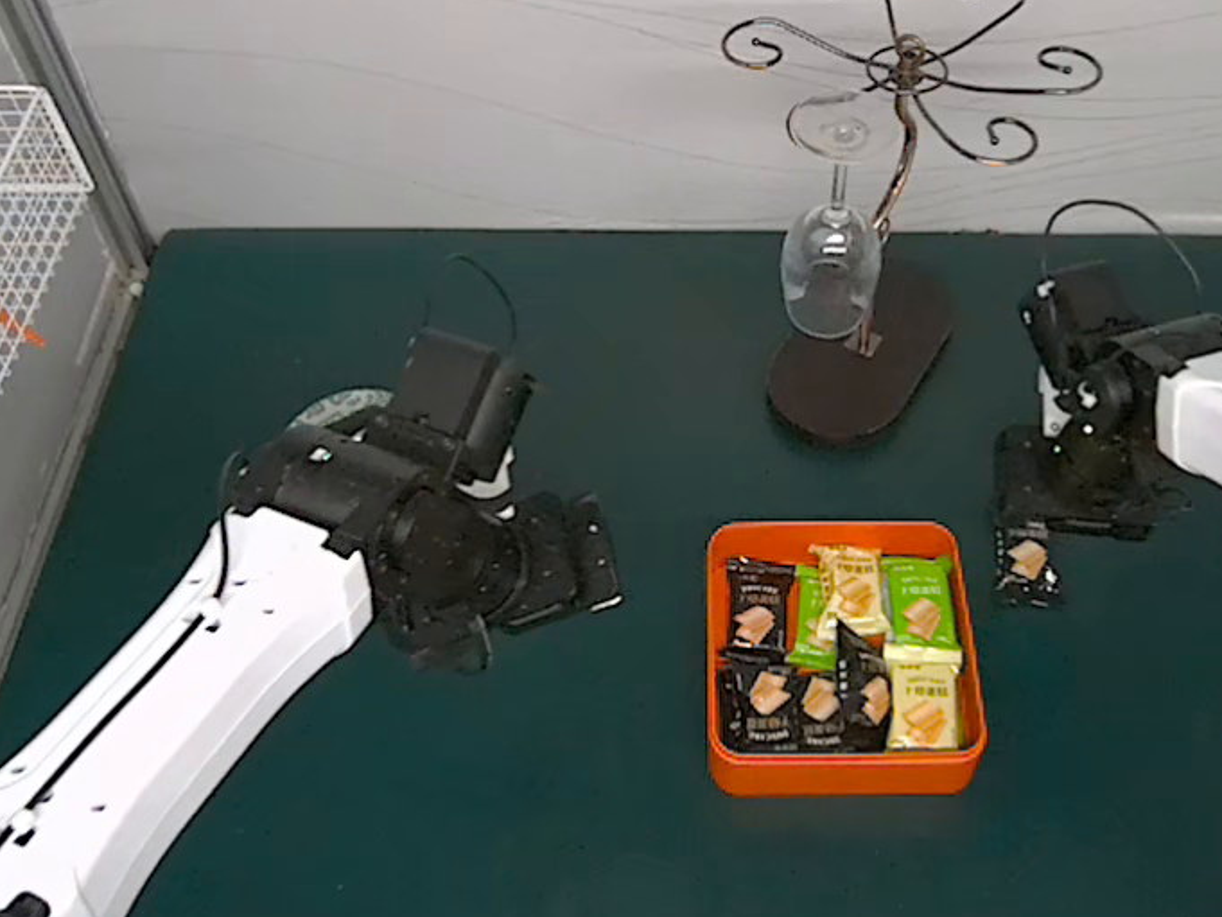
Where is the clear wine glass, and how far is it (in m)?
(828, 275), 0.941 m
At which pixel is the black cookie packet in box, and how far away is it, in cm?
(759, 698), 90.6 cm
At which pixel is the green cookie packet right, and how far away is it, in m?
(917, 593), 0.967 m
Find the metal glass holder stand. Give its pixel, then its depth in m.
(912, 334), 1.147 m
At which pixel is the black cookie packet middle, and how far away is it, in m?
(862, 659), 0.921 m
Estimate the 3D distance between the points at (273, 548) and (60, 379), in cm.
75.3
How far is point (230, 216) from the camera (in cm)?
125.5
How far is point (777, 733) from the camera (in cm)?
89.5
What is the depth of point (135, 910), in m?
0.465
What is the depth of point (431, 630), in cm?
73.7
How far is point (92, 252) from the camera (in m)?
1.230
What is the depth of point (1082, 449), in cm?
79.8
